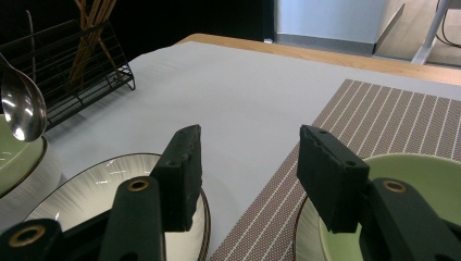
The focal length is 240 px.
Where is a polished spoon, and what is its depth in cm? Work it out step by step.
Position in the image: (22, 106)
Edge pixels: (17, 70), (30, 142)
Size in pixels = sqrt((30 - 17)^2 + (142 - 70)^2) = 73 px
Real size ≈ 5.0 cm
Depth = focal length * real size / size in pixels = 240 * 5.0 / 73 = 16.4 cm
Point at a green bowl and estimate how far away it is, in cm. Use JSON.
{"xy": [424, 179], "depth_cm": 16.5}
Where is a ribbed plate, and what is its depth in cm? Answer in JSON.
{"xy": [92, 190], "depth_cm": 25.6}
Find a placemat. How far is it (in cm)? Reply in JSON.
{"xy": [382, 115], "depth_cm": 29.5}
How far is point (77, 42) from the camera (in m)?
0.376
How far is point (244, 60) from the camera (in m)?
0.469
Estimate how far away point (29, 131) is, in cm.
16.2
